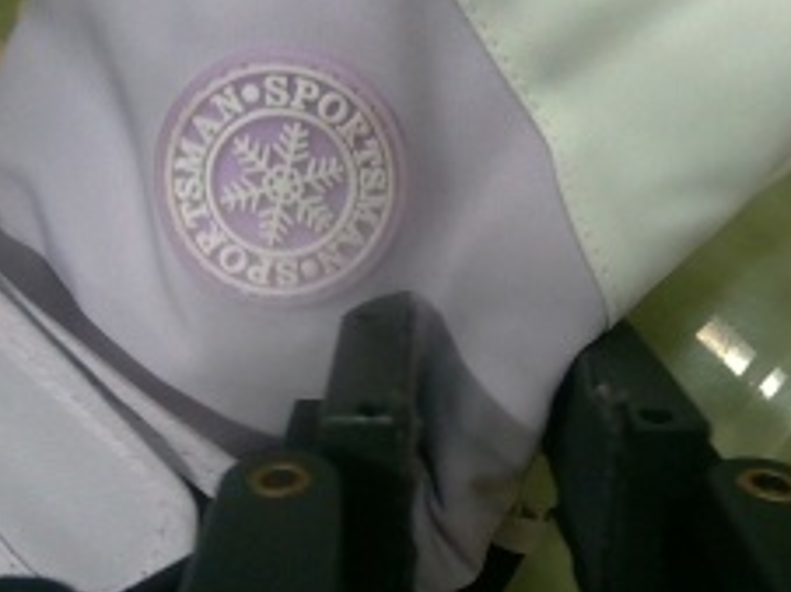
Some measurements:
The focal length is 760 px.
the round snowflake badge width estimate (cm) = 3
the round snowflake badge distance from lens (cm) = 9
